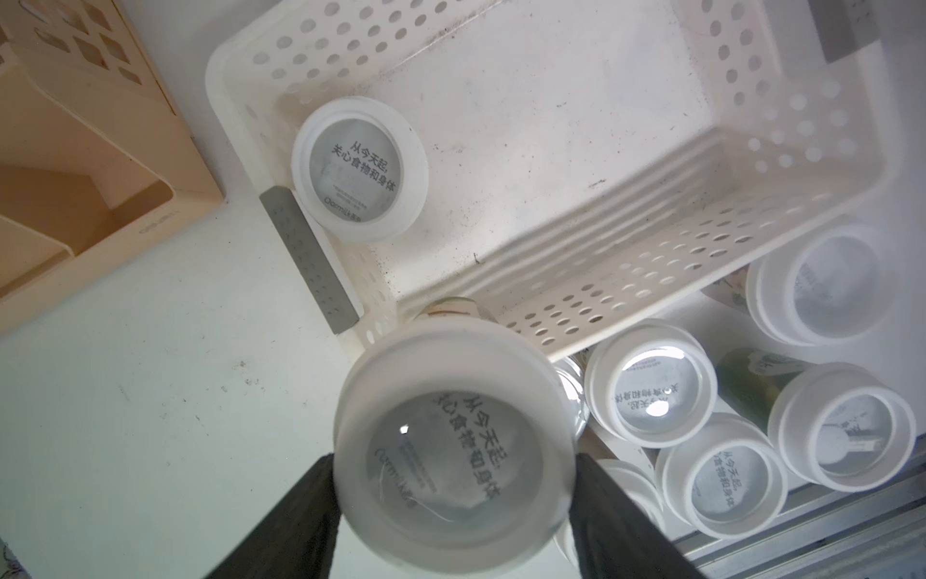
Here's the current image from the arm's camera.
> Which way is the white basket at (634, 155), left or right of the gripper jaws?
Right
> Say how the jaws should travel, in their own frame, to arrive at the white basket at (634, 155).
5.0 inches to the right / 2.4 inches up / 7.3 inches forward
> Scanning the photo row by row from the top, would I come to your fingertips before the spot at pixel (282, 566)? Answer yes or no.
Yes
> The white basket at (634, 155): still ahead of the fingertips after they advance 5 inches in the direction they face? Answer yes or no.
Yes
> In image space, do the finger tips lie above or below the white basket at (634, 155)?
Below
